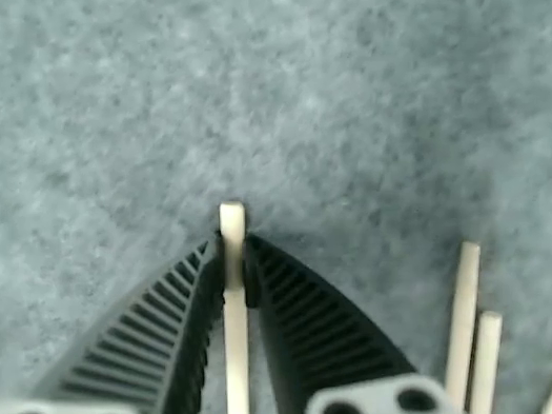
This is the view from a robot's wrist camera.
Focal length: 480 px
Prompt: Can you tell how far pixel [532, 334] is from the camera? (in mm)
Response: 148 millimeters

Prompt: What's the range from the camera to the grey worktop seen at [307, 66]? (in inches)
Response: 4.4 inches

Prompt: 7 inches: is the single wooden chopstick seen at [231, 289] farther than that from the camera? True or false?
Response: False

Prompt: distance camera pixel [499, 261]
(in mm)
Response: 138 millimeters

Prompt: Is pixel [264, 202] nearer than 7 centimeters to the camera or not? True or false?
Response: False

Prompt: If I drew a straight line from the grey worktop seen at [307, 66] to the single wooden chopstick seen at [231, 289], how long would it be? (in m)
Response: 0.059 meters

